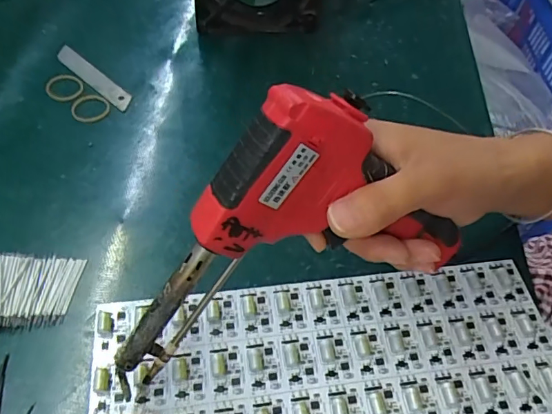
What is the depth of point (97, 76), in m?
0.425
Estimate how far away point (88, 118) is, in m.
0.402
